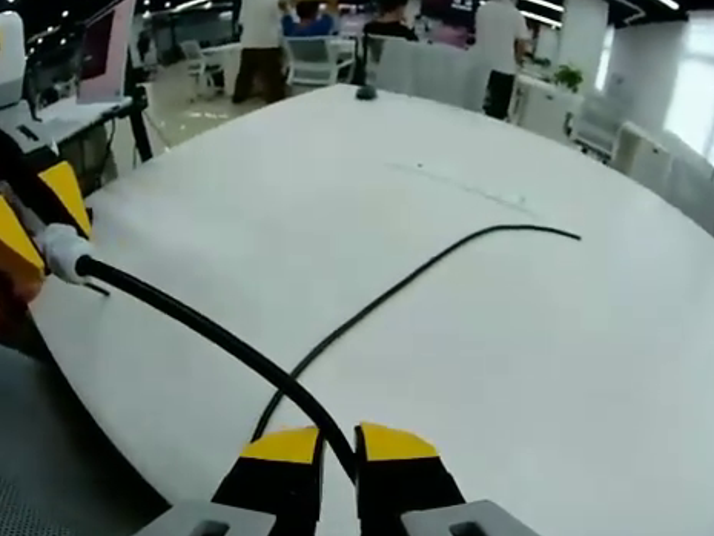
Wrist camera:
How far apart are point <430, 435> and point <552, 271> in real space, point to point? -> Around 29.6cm.
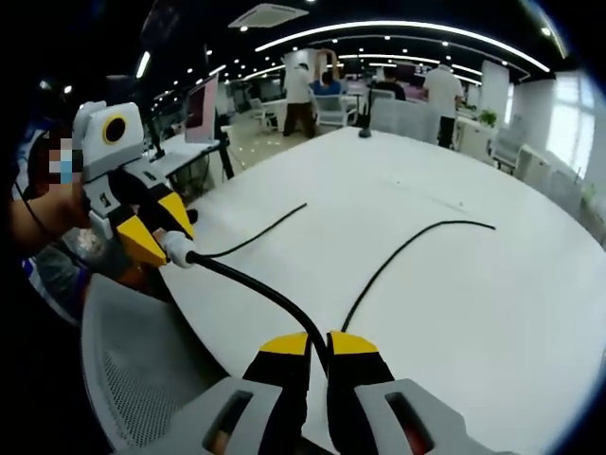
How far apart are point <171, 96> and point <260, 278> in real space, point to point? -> Around 589.5cm.
